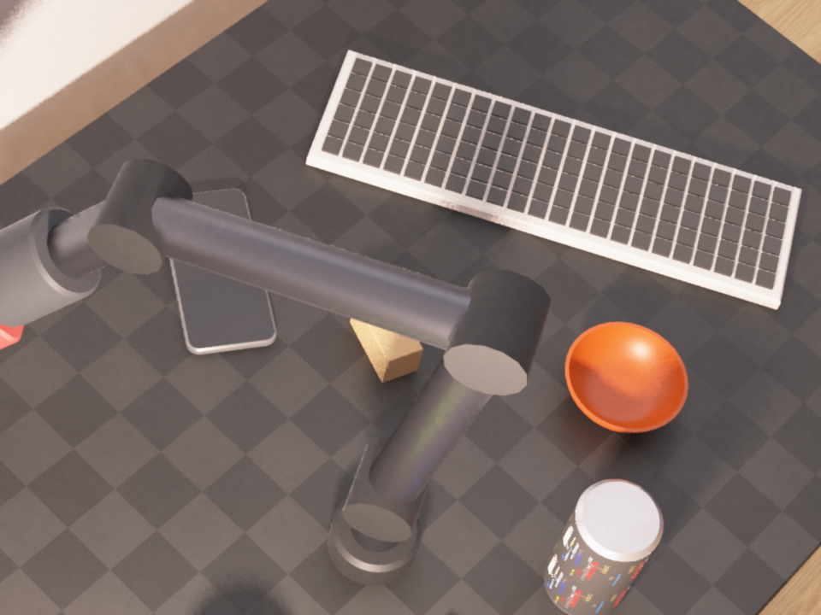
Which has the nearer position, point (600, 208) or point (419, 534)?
point (419, 534)

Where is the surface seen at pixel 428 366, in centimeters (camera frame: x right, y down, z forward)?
(1.5, 4.9, 149.9)

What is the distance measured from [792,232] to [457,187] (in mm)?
305

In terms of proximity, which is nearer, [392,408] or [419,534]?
[419,534]

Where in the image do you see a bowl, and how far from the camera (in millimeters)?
(626, 377), 1516 millimeters

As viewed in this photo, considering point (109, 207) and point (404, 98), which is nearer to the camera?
point (109, 207)

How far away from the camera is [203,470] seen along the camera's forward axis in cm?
142.0

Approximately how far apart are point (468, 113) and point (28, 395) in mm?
476

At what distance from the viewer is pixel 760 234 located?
62.94 inches

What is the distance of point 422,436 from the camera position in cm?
119.9

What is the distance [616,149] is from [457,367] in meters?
0.580

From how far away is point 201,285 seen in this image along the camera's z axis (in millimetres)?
1498

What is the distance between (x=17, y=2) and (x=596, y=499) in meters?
0.631

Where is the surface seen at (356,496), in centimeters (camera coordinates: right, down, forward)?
(-3.9, 13.7, 129.4)

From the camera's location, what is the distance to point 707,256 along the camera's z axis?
5.176ft

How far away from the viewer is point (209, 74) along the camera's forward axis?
5.329ft

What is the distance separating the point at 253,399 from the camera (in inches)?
57.43

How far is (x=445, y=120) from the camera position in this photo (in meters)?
1.614
